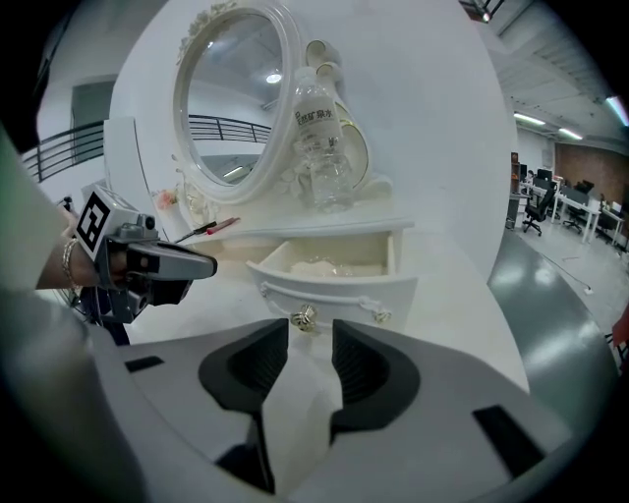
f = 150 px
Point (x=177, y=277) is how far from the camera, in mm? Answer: 129 millimetres.
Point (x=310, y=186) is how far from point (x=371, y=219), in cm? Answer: 18 centimetres.
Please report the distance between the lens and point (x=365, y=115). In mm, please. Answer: 217 millimetres.
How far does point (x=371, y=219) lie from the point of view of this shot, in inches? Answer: 6 inches.
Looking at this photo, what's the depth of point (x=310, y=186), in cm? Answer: 29 centimetres.
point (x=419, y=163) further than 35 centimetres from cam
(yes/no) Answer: No.
